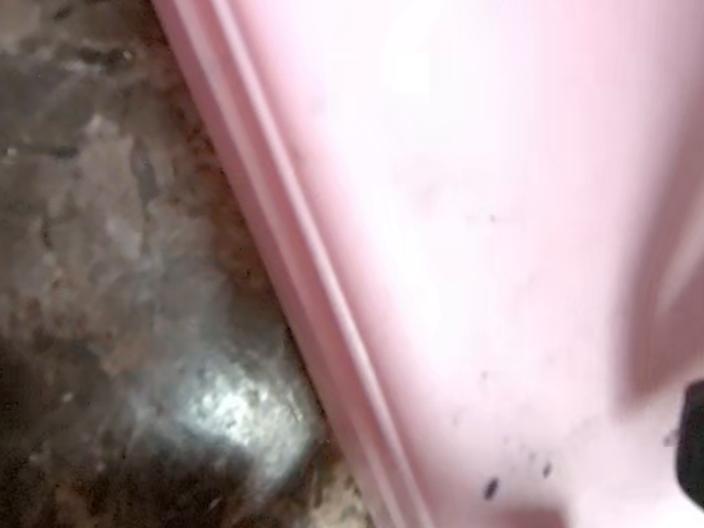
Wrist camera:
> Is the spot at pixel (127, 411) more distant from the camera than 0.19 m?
No.
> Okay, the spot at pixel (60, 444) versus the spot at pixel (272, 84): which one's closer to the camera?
The spot at pixel (272, 84).
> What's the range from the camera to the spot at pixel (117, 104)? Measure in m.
0.090 m.
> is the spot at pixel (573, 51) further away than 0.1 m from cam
No.
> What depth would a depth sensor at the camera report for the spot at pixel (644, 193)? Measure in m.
0.093 m.
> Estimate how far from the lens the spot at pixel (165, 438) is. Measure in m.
0.101 m.
